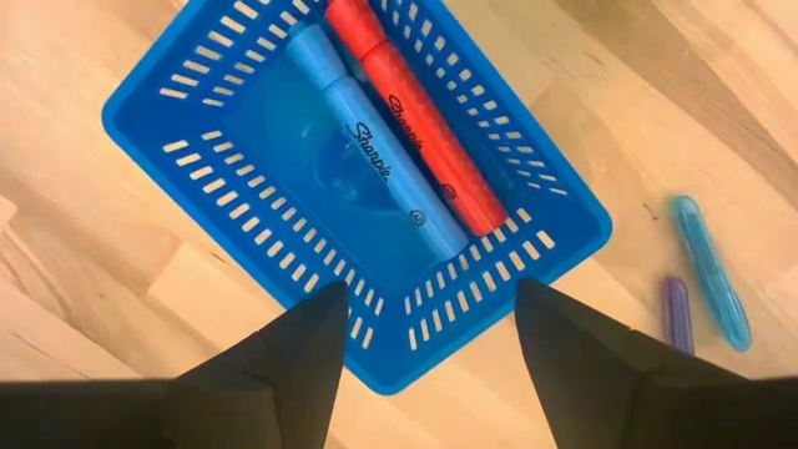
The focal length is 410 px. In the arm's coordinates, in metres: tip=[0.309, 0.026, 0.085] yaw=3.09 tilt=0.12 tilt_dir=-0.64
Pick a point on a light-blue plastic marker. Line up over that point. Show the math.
Light-blue plastic marker: pixel (312, 50)
Spot straight below the gripper: (435, 219)
Error right in the image ≈ -0.053 m
Error up in the image ≈ 0.071 m
Image right, in the arm's axes = (cos(yaw), sin(yaw)) = (cos(3.09), sin(3.09)) = (-0.999, 0.052)
Image up, in the arm's axes = (-sin(yaw), cos(yaw)) = (-0.052, -0.999)
Move = error right · image right + error up · image up = -0.053 · (-0.999, 0.052) + 0.071 · (-0.052, -0.999) = (0.049, -0.074) m
Target = tip + move = (0.309, 0.026) + (0.049, -0.074) = (0.358, -0.048) m
Distance to move = √(0.049² + (-0.074)²) = 0.089 m
Lined up before moving (within 0.02 m)? 0.089 ≥ 0.02, so no
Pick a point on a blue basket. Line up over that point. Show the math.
Blue basket: pixel (217, 116)
Spot straight below the gripper: (435, 219)
Error right in the image ≈ -0.102 m
Error up in the image ≈ 0.044 m
Image right, in the arm's axes = (cos(yaw), sin(yaw)) = (cos(3.09), sin(3.09)) = (-0.999, 0.052)
Image up, in the arm's axes = (-sin(yaw), cos(yaw)) = (-0.052, -0.999)
Move = error right · image right + error up · image up = -0.102 · (-0.999, 0.052) + 0.044 · (-0.052, -0.999) = (0.100, -0.049) m
Target = tip + move = (0.309, 0.026) + (0.100, -0.049) = (0.409, -0.023) m
Distance to move = √(0.100² + (-0.049)²) = 0.111 m
Lined up before moving (within 0.02 m)? 0.111 ≥ 0.02, so no
